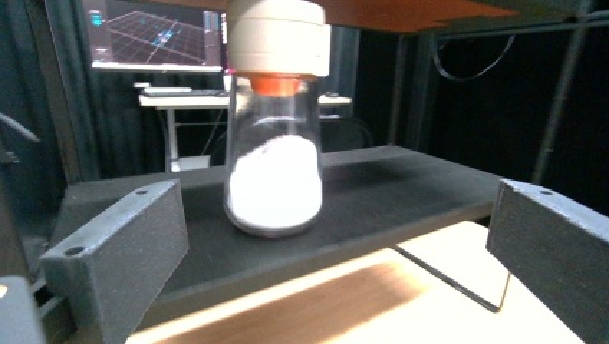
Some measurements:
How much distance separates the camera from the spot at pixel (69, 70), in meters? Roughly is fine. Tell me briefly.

The depth of the spot at pixel (69, 70) is 1.73 m.

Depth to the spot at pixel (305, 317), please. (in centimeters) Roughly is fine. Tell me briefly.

Relative to the camera, the spot at pixel (305, 317) sits at a depth of 33 cm.

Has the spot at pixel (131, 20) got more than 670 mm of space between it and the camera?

Yes

